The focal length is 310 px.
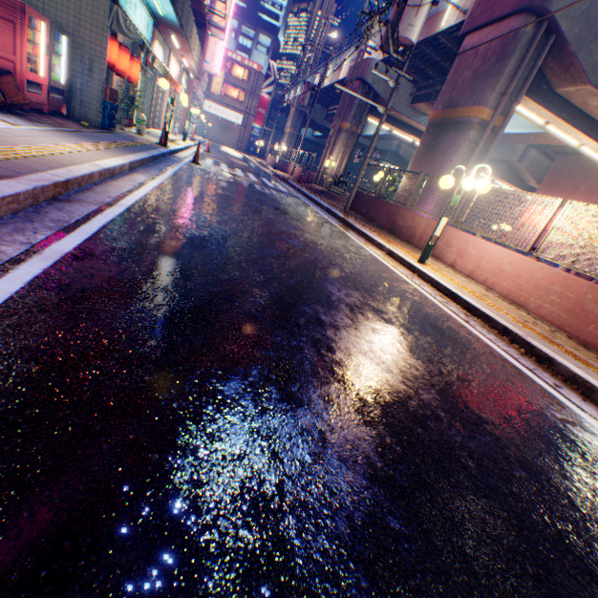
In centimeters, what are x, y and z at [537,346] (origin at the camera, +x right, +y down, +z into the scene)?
(333, 66, 429)

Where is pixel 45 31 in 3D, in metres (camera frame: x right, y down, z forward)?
(-6.05, -6.40, 7.24)

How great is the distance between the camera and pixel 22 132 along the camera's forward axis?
16.6ft

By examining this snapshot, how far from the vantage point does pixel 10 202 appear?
8.75ft

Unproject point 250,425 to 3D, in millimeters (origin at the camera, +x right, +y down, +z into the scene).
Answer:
(-254, 665, 1610)

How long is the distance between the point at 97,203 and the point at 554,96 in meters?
16.7

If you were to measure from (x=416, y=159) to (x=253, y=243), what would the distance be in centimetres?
1215

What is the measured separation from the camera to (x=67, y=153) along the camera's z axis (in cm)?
482

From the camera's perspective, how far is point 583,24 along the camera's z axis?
9.82 metres

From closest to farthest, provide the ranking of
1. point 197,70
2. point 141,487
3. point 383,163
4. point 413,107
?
1. point 141,487
2. point 197,70
3. point 413,107
4. point 383,163

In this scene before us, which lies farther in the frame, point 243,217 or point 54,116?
point 54,116

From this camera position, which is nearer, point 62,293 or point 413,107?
point 62,293

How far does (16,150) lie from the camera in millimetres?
3910

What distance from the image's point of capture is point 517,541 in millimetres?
1551

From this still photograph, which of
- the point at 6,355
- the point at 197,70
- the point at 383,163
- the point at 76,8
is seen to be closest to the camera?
the point at 6,355

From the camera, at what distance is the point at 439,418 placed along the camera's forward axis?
7.44 ft

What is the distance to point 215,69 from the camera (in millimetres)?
27643

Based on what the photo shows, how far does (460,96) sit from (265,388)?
14.6 meters

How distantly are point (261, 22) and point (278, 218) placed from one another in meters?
83.3

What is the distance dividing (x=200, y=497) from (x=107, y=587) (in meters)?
0.36

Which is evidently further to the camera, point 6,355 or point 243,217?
point 243,217

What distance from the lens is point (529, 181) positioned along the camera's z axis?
2877 cm

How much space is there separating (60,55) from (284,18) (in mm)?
80531
